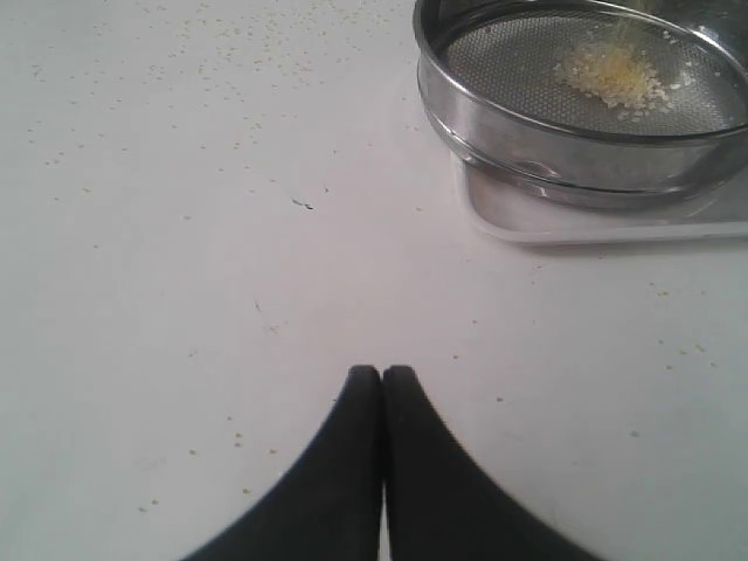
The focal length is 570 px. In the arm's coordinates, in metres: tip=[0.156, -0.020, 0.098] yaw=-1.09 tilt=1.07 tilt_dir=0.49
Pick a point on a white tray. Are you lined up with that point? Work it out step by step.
White tray: at (512, 215)
Going straight down, the gripper lands at: (381, 550)
Gap right in the image ≈ 0.072 m
Gap up in the image ≈ 0.161 m
Image right, in the arm's axes = (cos(yaw), sin(yaw)) = (cos(-1.09), sin(-1.09)) = (0.462, -0.887)
Image up, in the arm's axes = (-sin(yaw), cos(yaw)) = (0.887, 0.462)
Move = gap right × image right + gap up × image up = 0.072 × (0.462, -0.887) + 0.161 × (0.887, 0.462) = (0.176, 0.011) m
New position = tip + move = (0.156, -0.020) + (0.176, 0.011) = (0.332, -0.009) m
Distance to move = √(0.176² + 0.011²) = 0.176 m
Lined up (within 0.02 m)? 0.176 ≥ 0.02, so no
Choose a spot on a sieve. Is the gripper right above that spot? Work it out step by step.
Sieve: at (573, 154)
Going straight down, the gripper lands at: (381, 550)
Gap right in the image ≈ 0.090 m
Gap up in the image ≈ 0.155 m
Image right, in the arm's axes = (cos(yaw), sin(yaw)) = (cos(-1.09), sin(-1.09)) = (0.462, -0.887)
Image up, in the arm's axes = (-sin(yaw), cos(yaw)) = (0.887, 0.462)
Move = gap right × image right + gap up × image up = 0.090 × (0.462, -0.887) + 0.155 × (0.887, 0.462) = (0.179, -0.008) m
New position = tip + move = (0.156, -0.020) + (0.179, -0.008) = (0.335, -0.028) m
Distance to move = √(0.179² + (-0.008)²) = 0.179 m
Lined up (within 0.02 m)? 0.179 ≥ 0.02, so no
